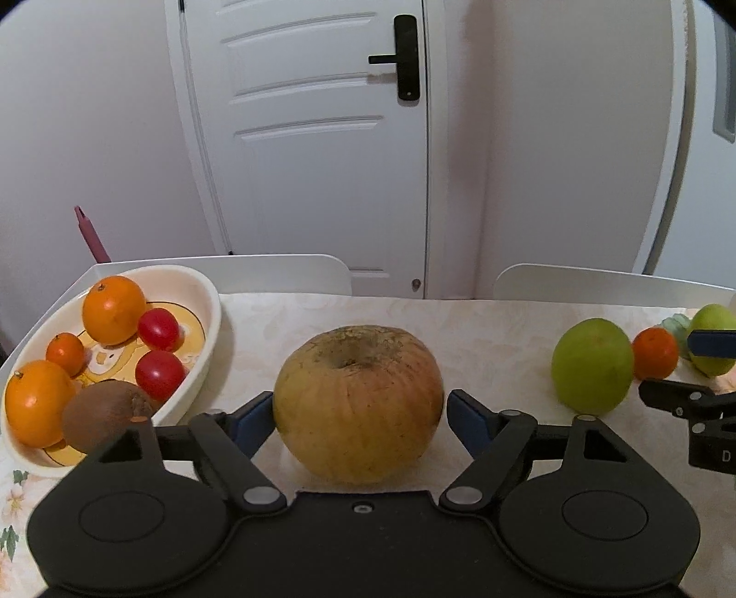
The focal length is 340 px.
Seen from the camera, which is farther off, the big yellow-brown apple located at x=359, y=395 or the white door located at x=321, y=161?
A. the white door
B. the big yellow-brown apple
A
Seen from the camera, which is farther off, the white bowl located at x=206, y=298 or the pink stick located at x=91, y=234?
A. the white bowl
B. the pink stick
B
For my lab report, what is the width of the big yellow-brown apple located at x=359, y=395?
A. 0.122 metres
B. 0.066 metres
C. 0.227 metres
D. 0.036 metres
B
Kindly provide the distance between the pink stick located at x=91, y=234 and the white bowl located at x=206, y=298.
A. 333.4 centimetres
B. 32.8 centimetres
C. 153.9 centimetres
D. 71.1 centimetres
B
